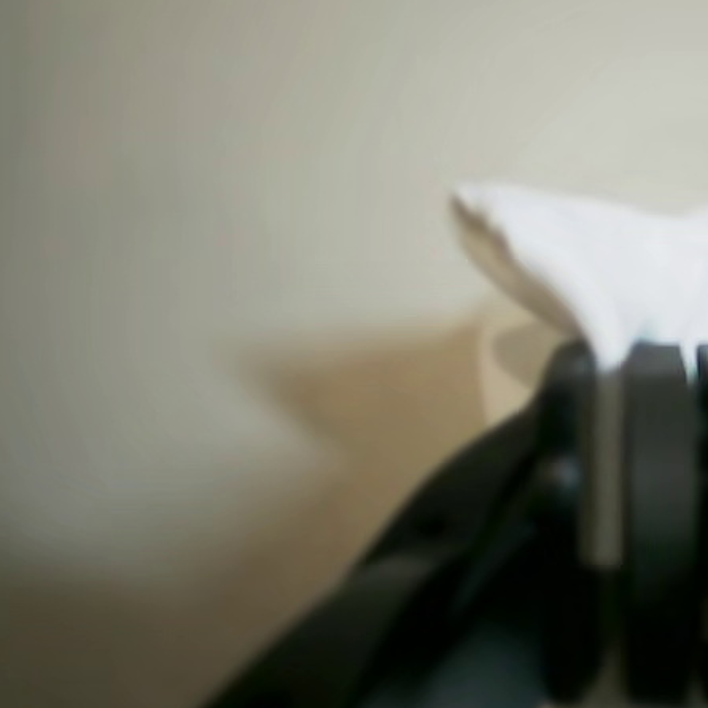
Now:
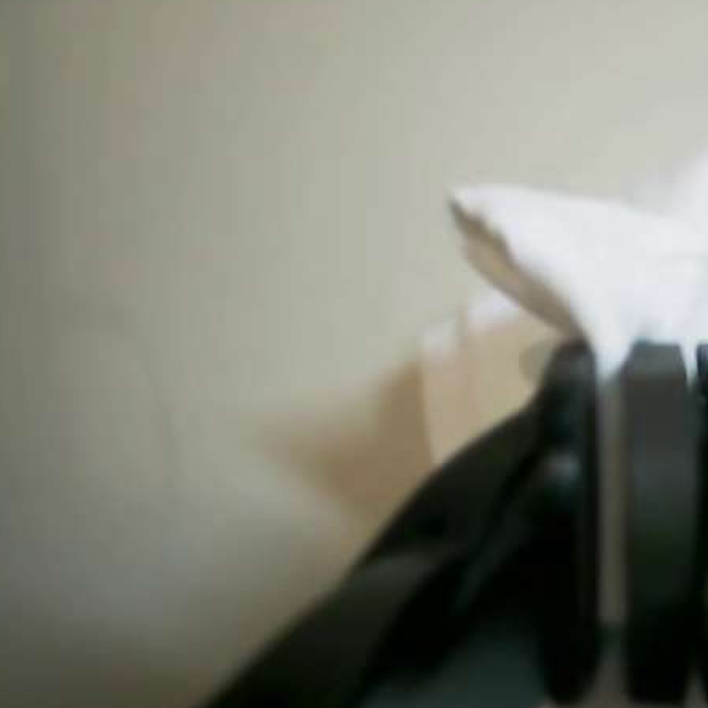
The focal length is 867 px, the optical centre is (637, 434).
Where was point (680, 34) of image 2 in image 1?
out of view
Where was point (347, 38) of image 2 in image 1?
[386, 57]
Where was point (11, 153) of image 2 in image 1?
out of view
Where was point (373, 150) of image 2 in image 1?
[406, 191]
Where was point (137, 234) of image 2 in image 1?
[110, 242]
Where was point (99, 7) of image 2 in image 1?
out of view
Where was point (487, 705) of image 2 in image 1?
on the gripper
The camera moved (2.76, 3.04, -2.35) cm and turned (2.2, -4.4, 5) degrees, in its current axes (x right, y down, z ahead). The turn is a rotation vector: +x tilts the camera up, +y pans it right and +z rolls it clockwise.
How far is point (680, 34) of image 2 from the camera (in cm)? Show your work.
Same point in image 1: out of view, so can't triangulate
Estimated depth ≈ 18.6 cm
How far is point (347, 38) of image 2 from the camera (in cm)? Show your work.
Same point in image 1: (386, 57)
Lens distortion: small
With the camera's turn undone = (386, 57) rotated by (-2.2, 4.4, -5) degrees = (431, 122)
Parallax in x = 431 - 347 = 84 px
Pixels from centre = 431 - 637 = -206 px
Depth = (focal length × move right - pixels from centre × move ahead) / parallax = (867 × 2.76 - (-206) × (-2.35)) / 84 = (2392.92 - 484.1) / 84 = 1908.82 / 84 = 22.7 cm
